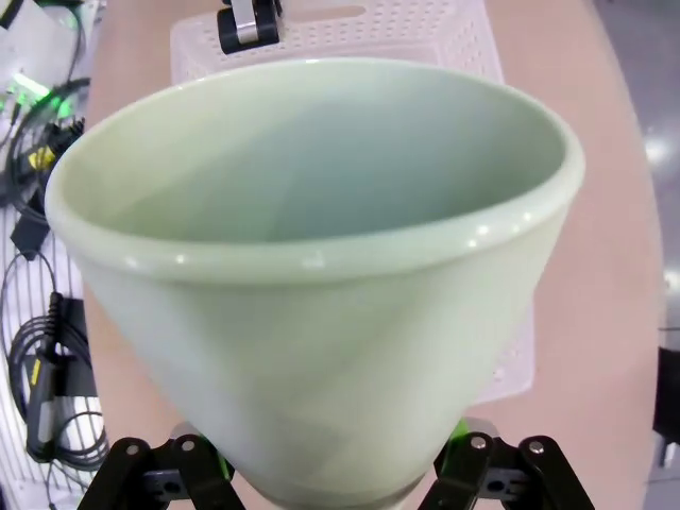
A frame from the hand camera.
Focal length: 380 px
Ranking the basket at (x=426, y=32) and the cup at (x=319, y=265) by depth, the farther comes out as the basket.
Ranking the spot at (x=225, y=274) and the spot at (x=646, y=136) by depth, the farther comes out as the spot at (x=646, y=136).
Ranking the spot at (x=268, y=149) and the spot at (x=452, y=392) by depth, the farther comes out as the spot at (x=268, y=149).
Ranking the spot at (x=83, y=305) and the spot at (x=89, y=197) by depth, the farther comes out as the spot at (x=83, y=305).
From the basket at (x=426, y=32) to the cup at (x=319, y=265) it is 35.6 centimetres.
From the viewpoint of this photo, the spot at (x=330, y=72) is 10.2 centimetres away.
